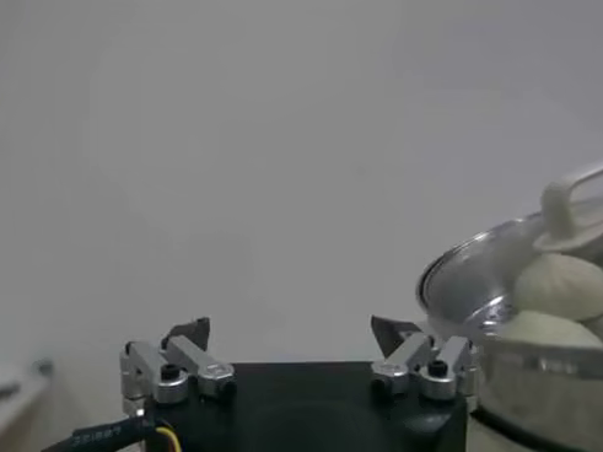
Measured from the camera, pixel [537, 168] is 64.5 cm away.
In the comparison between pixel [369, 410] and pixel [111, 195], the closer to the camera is pixel [369, 410].
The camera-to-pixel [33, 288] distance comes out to 55.8 cm.
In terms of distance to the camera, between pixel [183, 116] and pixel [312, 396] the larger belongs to pixel [183, 116].
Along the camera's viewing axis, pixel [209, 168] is 57.6 cm out.
